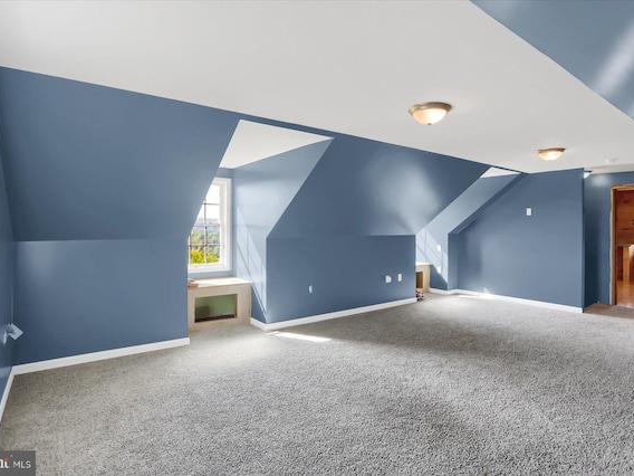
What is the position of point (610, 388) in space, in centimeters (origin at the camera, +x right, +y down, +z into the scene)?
(233, 119, 305)

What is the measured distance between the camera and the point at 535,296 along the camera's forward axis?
6.14 m

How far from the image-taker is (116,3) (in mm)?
1616

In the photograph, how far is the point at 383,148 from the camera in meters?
4.16

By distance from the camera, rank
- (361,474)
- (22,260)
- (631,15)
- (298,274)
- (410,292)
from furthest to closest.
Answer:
(410,292) > (298,274) > (22,260) > (361,474) > (631,15)

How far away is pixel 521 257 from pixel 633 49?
5199 mm

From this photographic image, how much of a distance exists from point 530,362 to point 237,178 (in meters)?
4.07

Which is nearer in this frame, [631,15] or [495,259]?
[631,15]

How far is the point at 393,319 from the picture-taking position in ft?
17.2

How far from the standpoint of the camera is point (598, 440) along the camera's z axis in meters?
2.31

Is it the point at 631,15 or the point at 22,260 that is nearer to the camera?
the point at 631,15

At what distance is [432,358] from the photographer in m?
3.73

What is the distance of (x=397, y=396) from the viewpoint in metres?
2.89

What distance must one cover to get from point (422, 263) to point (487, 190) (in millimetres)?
1811

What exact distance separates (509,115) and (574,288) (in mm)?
3853

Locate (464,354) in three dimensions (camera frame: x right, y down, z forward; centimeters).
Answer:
(147, 116, 382)

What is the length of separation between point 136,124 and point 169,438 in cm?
217

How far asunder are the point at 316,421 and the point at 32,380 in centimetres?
243

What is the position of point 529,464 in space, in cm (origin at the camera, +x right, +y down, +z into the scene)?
(115, 123, 208)

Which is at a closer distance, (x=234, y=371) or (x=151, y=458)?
(x=151, y=458)

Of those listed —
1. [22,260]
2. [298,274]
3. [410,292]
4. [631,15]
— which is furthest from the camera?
[410,292]

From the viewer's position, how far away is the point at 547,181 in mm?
6041

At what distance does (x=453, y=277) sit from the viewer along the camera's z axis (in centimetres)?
716
